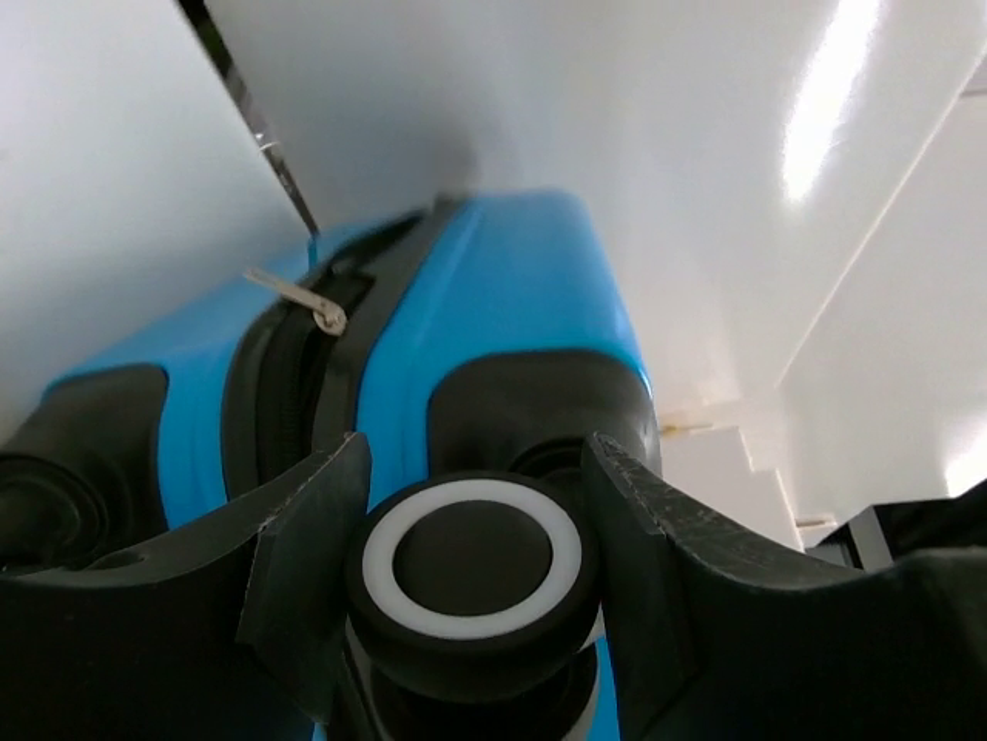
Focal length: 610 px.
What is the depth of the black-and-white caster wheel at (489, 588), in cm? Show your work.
Real size ~ 4.5 cm
Endpoints: (347, 588), (597, 588)
Size in pixels = 597 - 347 = 250 px
Distance from the camera = focal length * real size / size in pixels = 610 * 4.5 / 250 = 11.0 cm
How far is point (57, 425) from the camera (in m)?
0.22
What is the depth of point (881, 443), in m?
1.18
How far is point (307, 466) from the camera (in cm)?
11.7
